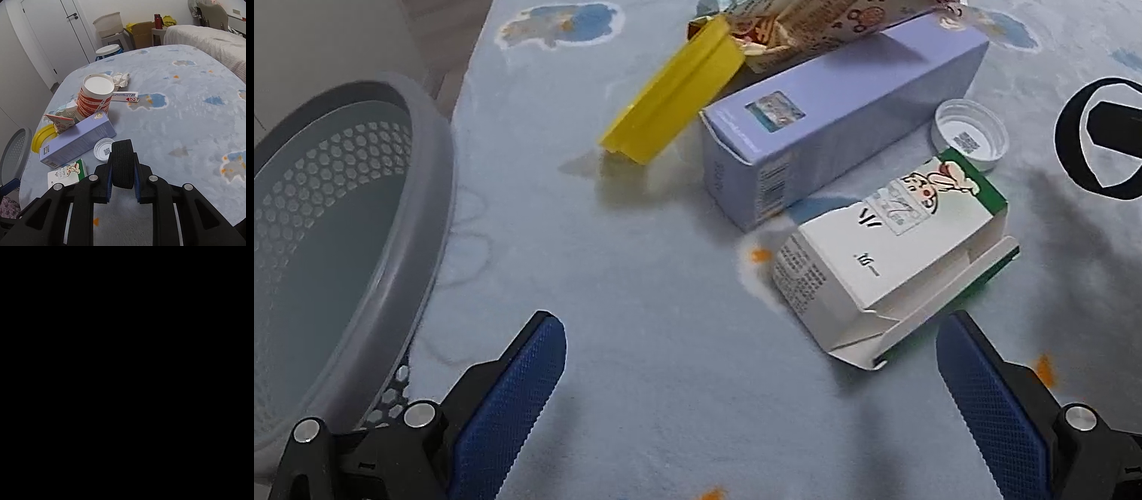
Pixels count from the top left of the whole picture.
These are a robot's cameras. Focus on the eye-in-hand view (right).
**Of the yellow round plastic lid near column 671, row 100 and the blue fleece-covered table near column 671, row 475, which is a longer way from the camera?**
The yellow round plastic lid.

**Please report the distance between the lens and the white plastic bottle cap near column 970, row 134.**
The depth is 220 mm.

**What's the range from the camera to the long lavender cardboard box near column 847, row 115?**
It's 165 mm away.

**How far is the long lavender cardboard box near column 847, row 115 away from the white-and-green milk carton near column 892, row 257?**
Roughly 54 mm.

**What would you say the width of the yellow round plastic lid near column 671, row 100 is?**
Roughly 21 mm.

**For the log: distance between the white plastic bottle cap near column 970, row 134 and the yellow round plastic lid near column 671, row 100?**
That's roughly 154 mm.

